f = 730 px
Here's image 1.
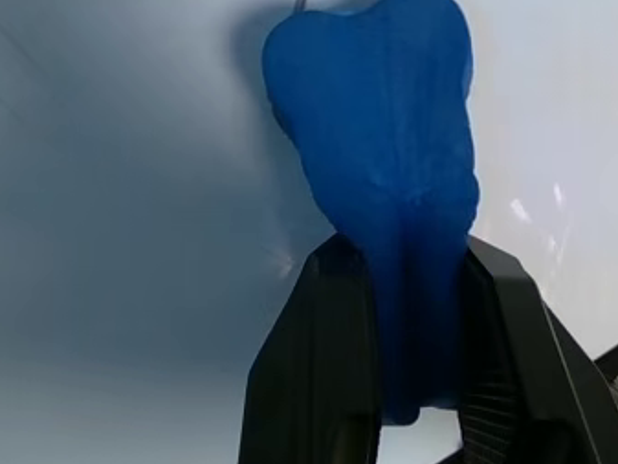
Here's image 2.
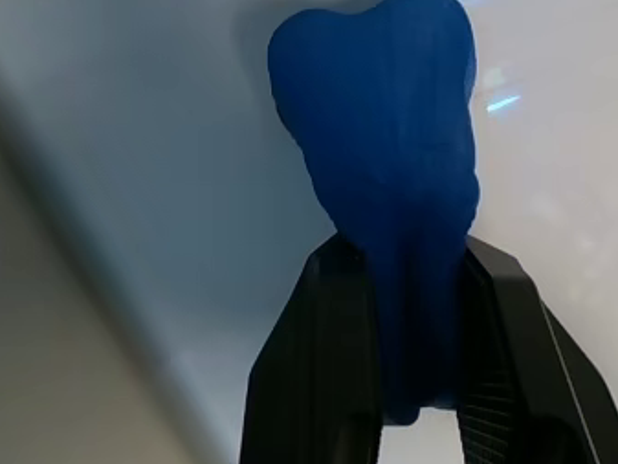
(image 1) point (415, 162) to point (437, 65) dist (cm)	2
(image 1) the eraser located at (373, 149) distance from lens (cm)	12
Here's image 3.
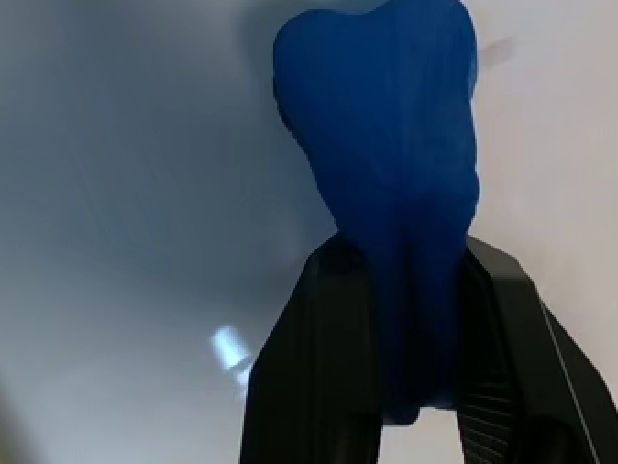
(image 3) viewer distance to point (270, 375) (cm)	9
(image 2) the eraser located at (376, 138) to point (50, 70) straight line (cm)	8
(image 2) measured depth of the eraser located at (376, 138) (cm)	12
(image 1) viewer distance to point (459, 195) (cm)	12
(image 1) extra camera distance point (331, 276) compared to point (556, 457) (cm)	2
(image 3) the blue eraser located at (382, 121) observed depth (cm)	12
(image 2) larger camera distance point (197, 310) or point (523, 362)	point (197, 310)
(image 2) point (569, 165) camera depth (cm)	16
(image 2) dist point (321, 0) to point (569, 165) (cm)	7
